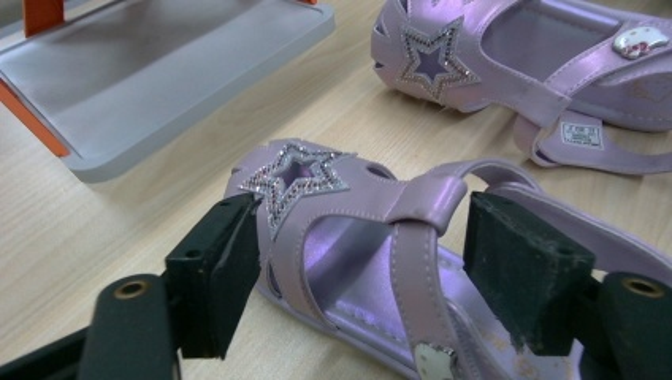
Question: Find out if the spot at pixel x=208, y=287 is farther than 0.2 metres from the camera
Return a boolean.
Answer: False

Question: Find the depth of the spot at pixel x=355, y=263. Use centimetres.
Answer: 14.9 centimetres.

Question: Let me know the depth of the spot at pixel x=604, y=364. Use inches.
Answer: 2.2 inches.

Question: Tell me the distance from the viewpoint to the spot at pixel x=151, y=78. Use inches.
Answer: 10.5 inches.

